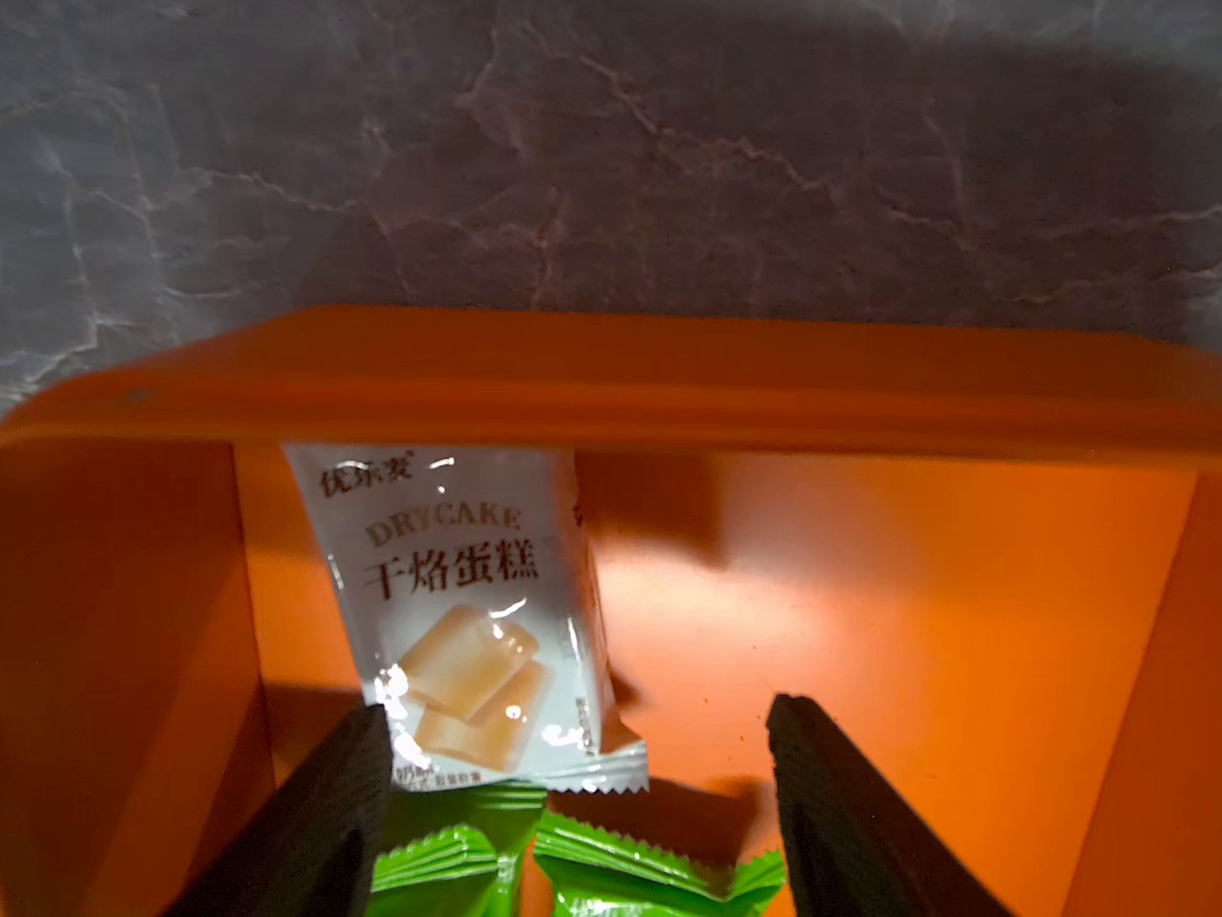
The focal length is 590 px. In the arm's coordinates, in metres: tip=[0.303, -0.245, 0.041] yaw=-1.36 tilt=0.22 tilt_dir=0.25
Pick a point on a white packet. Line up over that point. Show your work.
White packet: at (473, 602)
Where the gripper would land: (583, 675)
Gap right in the image ≈ -0.018 m
Gap up in the image ≈ 0.016 m
Image right, in the arm's axes = (cos(yaw), sin(yaw)) = (cos(-1.36), sin(-1.36)) = (0.209, -0.978)
Image up, in the arm's axes = (-sin(yaw), cos(yaw)) = (0.978, 0.209)
Move = gap right × image right + gap up × image up = -0.018 × (0.209, -0.978) + 0.016 × (0.978, 0.209) = (0.012, 0.021) m
Target = tip + move = (0.303, -0.245) + (0.012, 0.021) = (0.315, -0.224) m
Distance to move = √(0.012² + 0.021²) = 0.024 m
Lined up before the move (within 0.02 m)? 0.024 ≥ 0.02, so no
